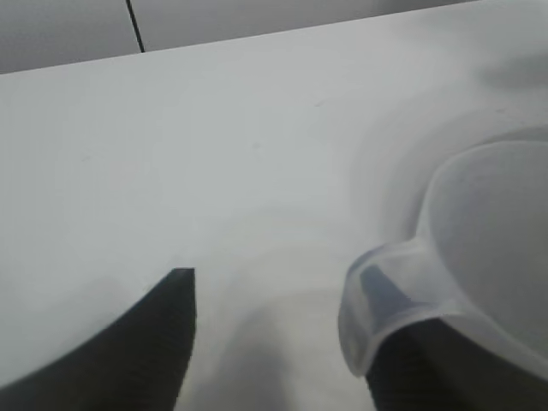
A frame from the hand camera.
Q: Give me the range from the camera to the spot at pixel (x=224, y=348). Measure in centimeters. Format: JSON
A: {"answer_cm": 17.5}
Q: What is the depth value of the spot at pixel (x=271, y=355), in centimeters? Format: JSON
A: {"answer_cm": 17.1}
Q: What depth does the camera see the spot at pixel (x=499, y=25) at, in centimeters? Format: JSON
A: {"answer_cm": 34.7}
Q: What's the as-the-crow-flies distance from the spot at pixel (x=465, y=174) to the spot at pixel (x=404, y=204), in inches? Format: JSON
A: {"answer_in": 1.5}
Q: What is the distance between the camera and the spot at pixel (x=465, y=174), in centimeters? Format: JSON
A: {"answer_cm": 23.0}
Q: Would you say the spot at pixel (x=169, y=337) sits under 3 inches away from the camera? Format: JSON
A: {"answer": false}
